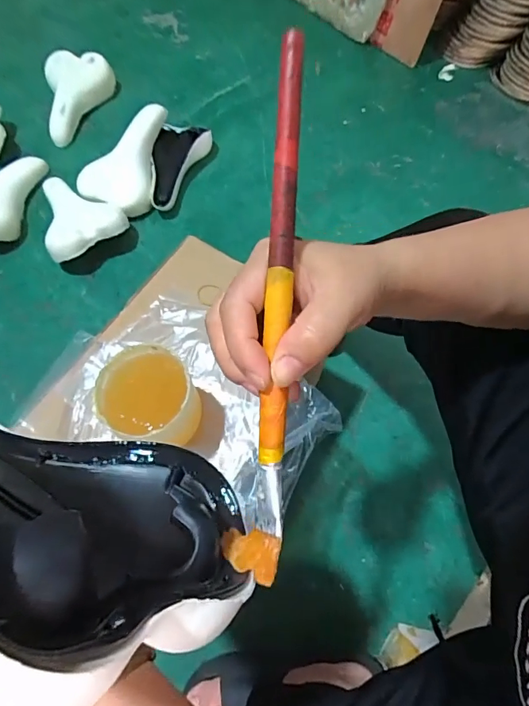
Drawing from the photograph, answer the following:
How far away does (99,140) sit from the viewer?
103.3 centimetres

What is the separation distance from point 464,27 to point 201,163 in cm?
82.0

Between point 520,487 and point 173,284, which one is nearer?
point 520,487

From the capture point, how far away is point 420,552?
2.194 ft

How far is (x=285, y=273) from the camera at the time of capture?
0.218 metres

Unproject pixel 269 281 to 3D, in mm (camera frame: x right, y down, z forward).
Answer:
(3, -37, 221)

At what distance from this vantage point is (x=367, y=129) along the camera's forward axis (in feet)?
3.498

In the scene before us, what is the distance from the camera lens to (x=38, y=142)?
0.993m

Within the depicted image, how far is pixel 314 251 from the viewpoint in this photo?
9.43 inches

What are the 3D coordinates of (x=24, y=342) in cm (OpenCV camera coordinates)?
(-43.7, -2.2, 79.9)

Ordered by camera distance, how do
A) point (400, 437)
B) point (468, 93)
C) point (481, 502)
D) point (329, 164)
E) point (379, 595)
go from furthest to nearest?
point (468, 93) > point (329, 164) > point (400, 437) > point (379, 595) > point (481, 502)

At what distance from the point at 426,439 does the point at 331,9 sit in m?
1.284

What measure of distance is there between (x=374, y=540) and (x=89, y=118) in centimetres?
109.6

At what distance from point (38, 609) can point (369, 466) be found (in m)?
0.630

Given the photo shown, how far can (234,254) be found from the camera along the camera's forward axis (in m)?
0.956

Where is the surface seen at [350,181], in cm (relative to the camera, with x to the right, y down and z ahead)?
(20.2, -40.5, 98.8)

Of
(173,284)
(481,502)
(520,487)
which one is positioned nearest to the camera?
(520,487)

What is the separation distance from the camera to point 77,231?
32.59 inches

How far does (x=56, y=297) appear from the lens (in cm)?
83.3

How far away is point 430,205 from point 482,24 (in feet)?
1.938

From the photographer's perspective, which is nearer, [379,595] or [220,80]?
[379,595]

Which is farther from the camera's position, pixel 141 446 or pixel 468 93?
pixel 468 93

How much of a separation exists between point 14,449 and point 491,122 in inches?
51.33
